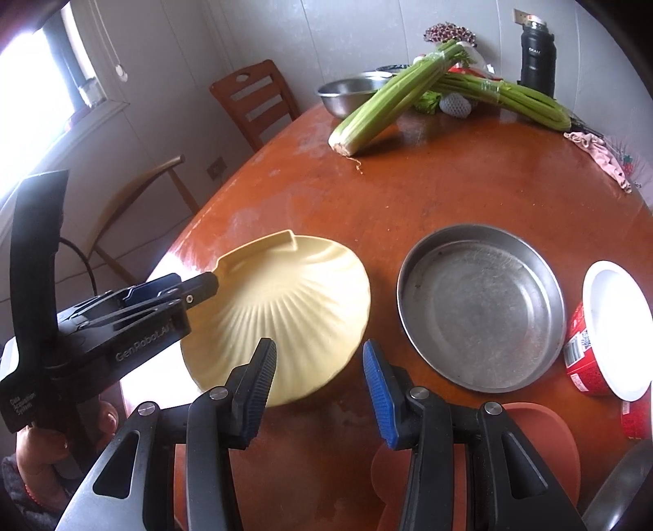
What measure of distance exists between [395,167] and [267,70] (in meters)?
1.050

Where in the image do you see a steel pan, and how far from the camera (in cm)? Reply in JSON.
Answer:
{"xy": [482, 306], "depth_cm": 16.3}

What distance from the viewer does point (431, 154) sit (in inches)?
11.45

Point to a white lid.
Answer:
(603, 334)

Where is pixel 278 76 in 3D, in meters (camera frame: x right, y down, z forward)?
(-0.205, -0.966, 0.898)

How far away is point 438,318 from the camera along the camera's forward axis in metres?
0.167

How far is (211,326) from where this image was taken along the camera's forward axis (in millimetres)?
197

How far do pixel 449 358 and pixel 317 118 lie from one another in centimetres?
50.0

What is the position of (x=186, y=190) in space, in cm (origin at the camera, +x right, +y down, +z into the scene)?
(-49.9, -32.9, 79.2)

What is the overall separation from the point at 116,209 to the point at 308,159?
747 millimetres

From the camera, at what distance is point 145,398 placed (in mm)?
179

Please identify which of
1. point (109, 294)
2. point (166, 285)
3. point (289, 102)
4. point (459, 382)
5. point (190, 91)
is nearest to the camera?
point (459, 382)

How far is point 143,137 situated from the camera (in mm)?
663

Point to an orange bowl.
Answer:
[538,440]

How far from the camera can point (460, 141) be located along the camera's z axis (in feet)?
0.990

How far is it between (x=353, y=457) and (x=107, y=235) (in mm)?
949

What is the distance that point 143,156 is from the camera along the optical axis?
2.285ft

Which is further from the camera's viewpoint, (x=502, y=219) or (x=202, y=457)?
(x=502, y=219)

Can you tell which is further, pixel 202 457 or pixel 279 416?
pixel 279 416

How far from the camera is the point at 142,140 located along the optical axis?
664 millimetres
